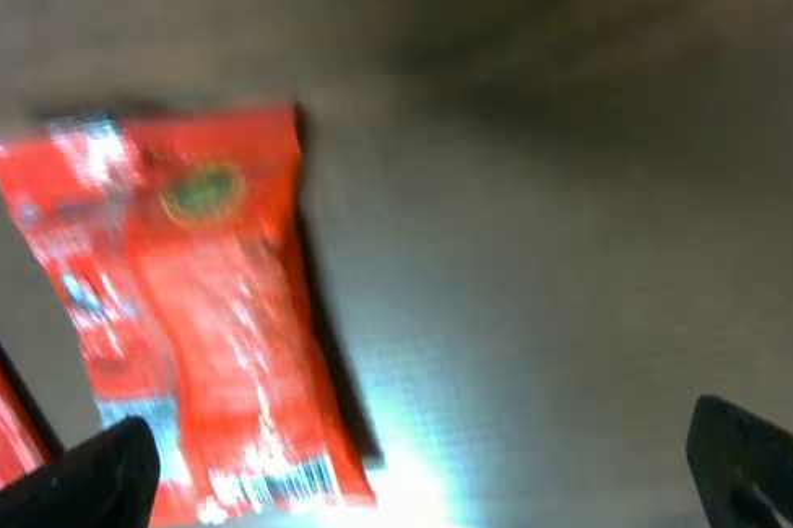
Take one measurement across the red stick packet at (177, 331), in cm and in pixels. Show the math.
Actual size ≈ 15.4 cm
Endpoints: (134, 120), (216, 521)
Apparent size = √((216 − 134)² + (521 − 120)²) = 409 px
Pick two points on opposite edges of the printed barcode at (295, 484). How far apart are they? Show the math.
Actual size ≈ 3.4 cm
Endpoints: (244, 498), (334, 474)
Apparent size = √((334 − 244)² + (498 − 474)²) = 93 px
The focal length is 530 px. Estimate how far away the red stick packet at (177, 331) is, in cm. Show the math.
Depth = focal length × actual size / apparent size = 530 × 15.4 / 409 = 20.0 cm
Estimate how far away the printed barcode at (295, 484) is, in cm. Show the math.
Depth = focal length × actual size / apparent size = 530 × 3.4 / 93 = 19.4 cm
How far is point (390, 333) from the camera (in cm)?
21.5
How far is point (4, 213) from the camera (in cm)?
21.8
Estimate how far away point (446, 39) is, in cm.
20.1
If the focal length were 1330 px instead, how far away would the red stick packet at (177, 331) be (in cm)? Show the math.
Depth = focal length × actual size / apparent size = 1330 × 15.4 / 409 = 50.1 cm
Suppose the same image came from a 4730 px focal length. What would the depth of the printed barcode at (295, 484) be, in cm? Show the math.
Depth = focal length × actual size / apparent size = 4730 × 3.4 / 93 = 172.9 cm
